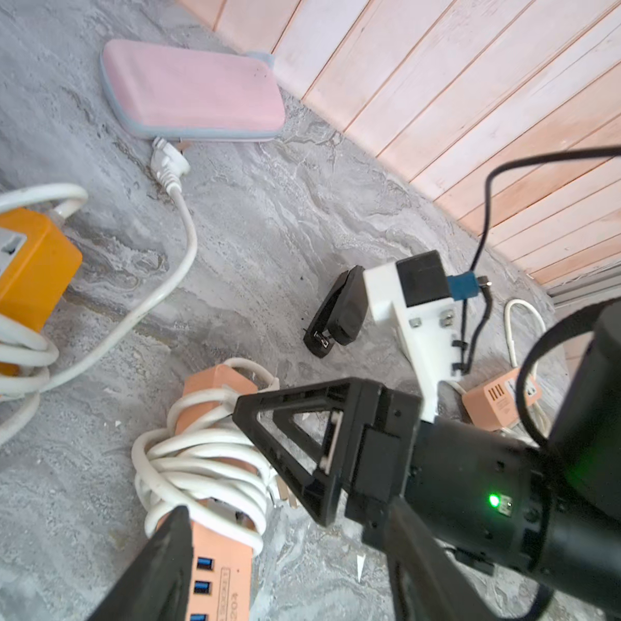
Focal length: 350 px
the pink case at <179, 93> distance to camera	29.0 cm.
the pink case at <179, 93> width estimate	7.6 cm.
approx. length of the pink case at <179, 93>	16.6 cm.
